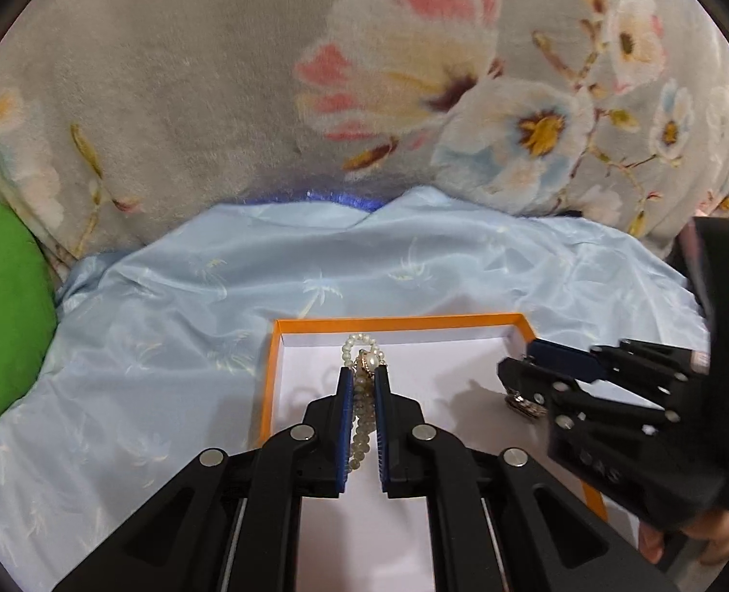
depth to the spot at pixel [400, 407]:
8.8 centimetres
closer to viewer the spot at pixel [189, 503] vs the spot at pixel [449, 350]:
the spot at pixel [189, 503]
the spot at pixel [342, 522]/the spot at pixel [405, 454] farther from lens:
the spot at pixel [342, 522]
z offset the spot at pixel [479, 109] from the spot at pixel [162, 122]:
5.4 centimetres
the spot at pixel [405, 454] / the spot at pixel [400, 407] distance:
2.0 centimetres
straight-line distance the spot at pixel [449, 350] to the spot at pixel [342, 522]:
15.7 centimetres
